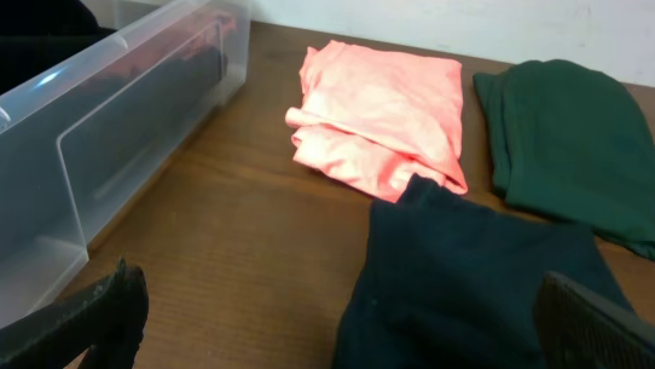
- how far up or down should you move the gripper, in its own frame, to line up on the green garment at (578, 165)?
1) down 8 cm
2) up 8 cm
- 1)
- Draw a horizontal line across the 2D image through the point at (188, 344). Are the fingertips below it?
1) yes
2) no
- 2)
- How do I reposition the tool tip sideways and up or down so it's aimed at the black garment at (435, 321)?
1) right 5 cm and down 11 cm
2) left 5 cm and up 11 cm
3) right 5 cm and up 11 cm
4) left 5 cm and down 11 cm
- 1)
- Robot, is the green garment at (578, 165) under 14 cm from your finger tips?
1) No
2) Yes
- 1)
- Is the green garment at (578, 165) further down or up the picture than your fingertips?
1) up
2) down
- 1)
